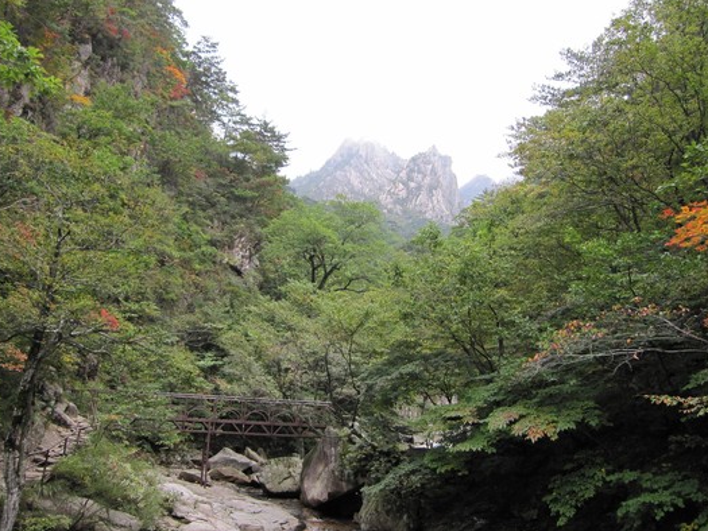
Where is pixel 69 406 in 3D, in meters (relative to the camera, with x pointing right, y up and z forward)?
(-7.78, -3.85, 13.73)

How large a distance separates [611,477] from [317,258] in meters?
21.5

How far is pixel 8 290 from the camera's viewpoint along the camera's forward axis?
25.1 ft

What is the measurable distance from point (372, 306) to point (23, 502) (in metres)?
10.2

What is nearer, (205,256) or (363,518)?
(363,518)

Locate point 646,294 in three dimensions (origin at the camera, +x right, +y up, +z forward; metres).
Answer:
(4.89, -0.48, 8.16)

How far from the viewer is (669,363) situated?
30.8 ft

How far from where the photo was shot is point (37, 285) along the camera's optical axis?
23.2 ft

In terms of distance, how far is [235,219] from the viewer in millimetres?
29480

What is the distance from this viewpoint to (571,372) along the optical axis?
963 cm

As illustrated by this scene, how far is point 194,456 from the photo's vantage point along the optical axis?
69.2ft

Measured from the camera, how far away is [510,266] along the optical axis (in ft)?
38.2

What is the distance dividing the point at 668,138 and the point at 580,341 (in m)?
5.15

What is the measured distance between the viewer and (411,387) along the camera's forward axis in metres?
13.2

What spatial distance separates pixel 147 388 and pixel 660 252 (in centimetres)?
995

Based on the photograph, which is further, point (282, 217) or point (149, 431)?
point (282, 217)

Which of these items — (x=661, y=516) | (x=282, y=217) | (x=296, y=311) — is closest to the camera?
(x=661, y=516)

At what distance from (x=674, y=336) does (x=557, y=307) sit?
3.06m

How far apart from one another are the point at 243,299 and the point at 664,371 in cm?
1964

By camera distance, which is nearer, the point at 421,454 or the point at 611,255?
the point at 611,255

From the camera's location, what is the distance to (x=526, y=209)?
563 inches

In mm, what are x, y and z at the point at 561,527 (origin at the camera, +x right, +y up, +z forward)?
(4076, -5140, 9725)

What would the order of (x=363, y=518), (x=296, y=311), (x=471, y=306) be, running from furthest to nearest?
(x=296, y=311)
(x=363, y=518)
(x=471, y=306)
